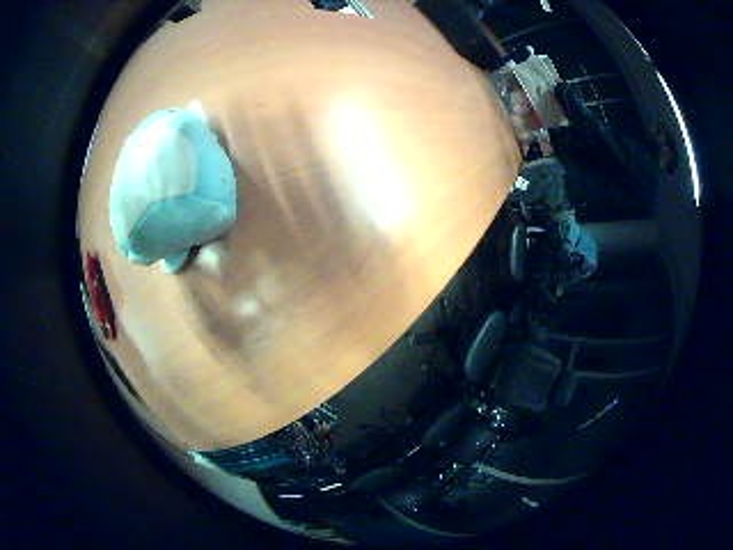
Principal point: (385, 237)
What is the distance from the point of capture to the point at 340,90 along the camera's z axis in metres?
0.19

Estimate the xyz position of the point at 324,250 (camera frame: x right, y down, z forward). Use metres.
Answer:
(-0.066, 0.017, 0.175)

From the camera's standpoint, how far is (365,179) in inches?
8.09

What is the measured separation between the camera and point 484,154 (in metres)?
0.42

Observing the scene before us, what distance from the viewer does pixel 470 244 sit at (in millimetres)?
338

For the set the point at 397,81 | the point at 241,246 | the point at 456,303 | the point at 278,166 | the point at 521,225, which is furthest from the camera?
the point at 456,303

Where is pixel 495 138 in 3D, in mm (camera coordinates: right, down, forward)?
(402, -353, 507)

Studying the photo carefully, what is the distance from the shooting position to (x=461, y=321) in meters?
1.58

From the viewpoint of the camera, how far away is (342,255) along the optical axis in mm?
187

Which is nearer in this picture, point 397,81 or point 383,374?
point 397,81

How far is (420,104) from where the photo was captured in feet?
0.90

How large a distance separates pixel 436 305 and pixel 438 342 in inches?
15.48

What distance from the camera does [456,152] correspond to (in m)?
0.33

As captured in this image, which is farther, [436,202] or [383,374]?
[383,374]

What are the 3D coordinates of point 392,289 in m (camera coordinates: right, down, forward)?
(0.008, 0.074, 0.223)

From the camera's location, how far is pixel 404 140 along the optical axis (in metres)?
0.25

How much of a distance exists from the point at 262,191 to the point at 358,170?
11.1cm

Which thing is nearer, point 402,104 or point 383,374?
point 402,104

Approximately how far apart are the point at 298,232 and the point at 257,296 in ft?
0.25

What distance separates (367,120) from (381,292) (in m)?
0.23

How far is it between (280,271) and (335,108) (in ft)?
0.67

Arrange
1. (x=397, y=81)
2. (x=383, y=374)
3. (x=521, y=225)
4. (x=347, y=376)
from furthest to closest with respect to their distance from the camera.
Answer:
(x=521, y=225), (x=383, y=374), (x=397, y=81), (x=347, y=376)

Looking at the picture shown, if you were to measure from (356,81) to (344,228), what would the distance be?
0.22 meters
